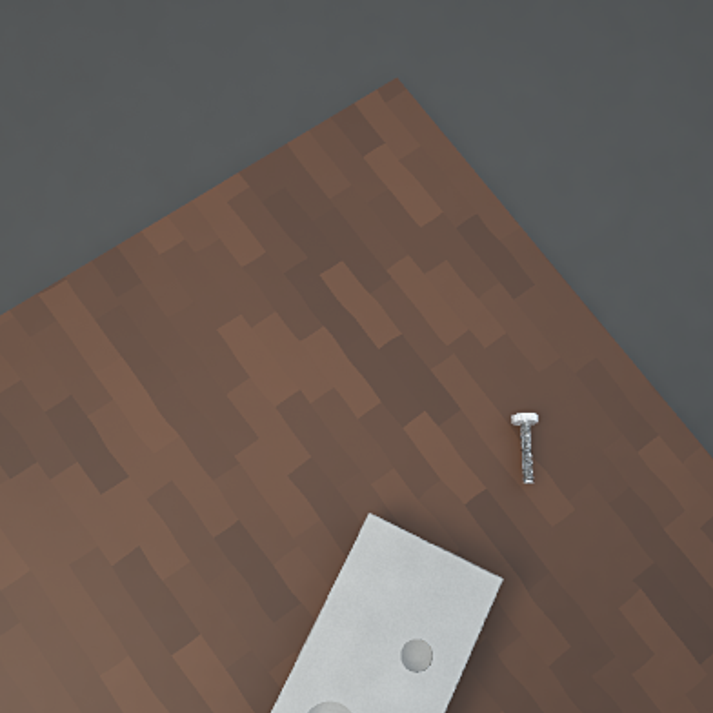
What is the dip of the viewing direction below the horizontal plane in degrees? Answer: 70°
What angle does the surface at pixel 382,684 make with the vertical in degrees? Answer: 90°
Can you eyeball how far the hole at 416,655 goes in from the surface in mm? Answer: 4 millimeters
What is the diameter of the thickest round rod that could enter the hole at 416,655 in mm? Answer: 11 millimeters
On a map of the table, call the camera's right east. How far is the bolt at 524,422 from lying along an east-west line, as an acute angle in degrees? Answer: 90°
